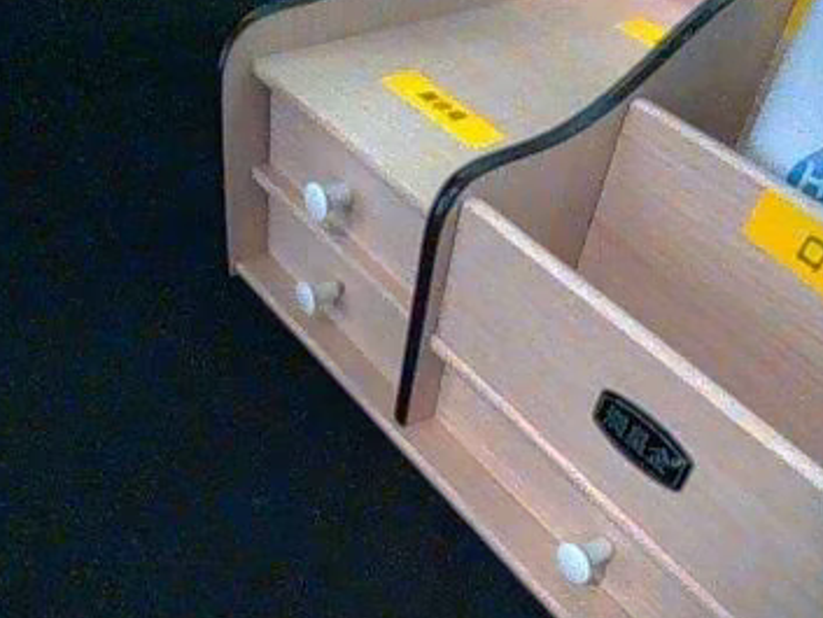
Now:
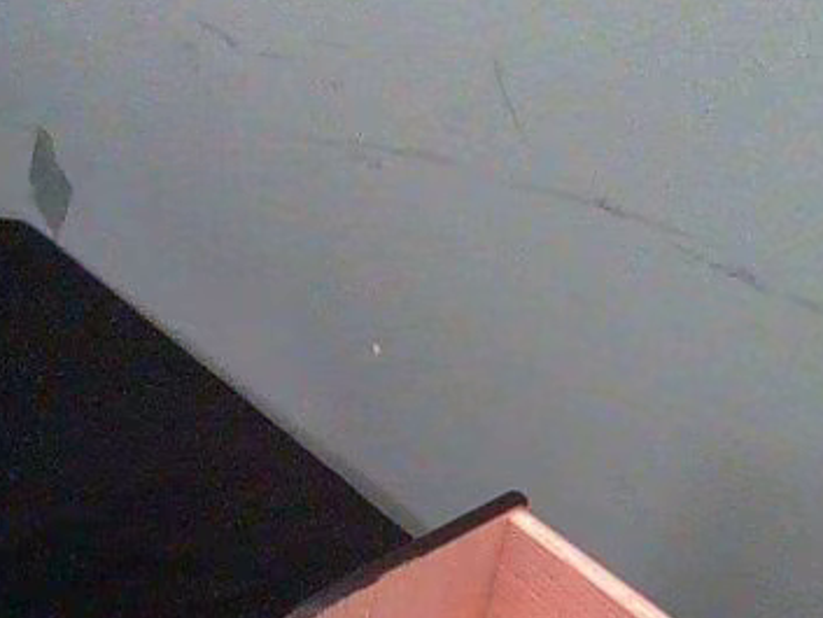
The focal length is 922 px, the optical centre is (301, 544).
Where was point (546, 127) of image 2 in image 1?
out of view
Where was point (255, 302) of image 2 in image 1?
out of view
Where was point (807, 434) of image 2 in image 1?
out of view
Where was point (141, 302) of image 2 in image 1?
out of view
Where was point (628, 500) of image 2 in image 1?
out of view
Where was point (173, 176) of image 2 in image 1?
out of view
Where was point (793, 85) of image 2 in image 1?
out of view
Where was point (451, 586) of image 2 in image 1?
out of view
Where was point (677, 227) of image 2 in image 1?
out of view
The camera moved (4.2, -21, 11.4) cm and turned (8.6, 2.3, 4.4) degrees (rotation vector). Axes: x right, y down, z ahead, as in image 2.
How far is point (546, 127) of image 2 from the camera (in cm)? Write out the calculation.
In image 1: out of view, so can't triangulate
Estimated depth ≈ 29.9 cm
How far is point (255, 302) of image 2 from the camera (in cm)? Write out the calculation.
In image 1: out of view, so can't triangulate
Estimated depth ≈ 49.0 cm
